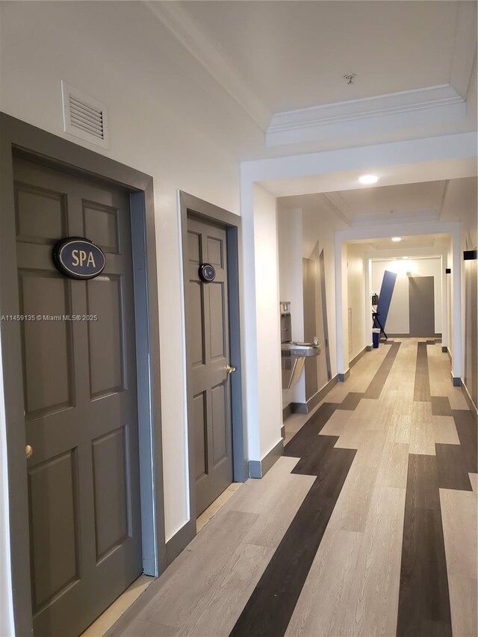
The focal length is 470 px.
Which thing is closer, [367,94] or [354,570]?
[354,570]

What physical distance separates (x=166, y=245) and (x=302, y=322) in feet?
11.0

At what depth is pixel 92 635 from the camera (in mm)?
2080

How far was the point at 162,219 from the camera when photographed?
2621 millimetres

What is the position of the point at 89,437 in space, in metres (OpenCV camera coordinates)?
(-0.68, 0.55, 2.15)

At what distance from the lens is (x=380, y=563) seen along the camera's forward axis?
101 inches

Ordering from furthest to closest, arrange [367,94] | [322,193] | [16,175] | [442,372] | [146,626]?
[442,372] > [322,193] > [367,94] > [146,626] > [16,175]

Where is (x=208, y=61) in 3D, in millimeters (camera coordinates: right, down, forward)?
(-159, -1321, 2418)

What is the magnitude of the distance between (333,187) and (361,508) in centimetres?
256

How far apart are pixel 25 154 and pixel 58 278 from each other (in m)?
0.50

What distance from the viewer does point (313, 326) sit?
6254 millimetres

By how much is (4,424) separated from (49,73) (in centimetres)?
134

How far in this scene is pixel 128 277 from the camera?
242 centimetres

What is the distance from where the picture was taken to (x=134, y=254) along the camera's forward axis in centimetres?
245

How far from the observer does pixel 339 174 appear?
3.62 m

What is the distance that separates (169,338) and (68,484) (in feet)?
3.12

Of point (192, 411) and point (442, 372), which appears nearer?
point (192, 411)

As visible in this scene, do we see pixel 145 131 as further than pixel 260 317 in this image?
No

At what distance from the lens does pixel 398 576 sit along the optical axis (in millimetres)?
2428

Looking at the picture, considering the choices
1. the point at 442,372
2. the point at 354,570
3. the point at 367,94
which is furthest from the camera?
the point at 442,372

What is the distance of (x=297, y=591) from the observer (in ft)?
7.65

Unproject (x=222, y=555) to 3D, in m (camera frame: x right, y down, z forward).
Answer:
(-0.09, 1.35, 2.69)

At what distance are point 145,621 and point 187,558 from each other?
1.73 feet
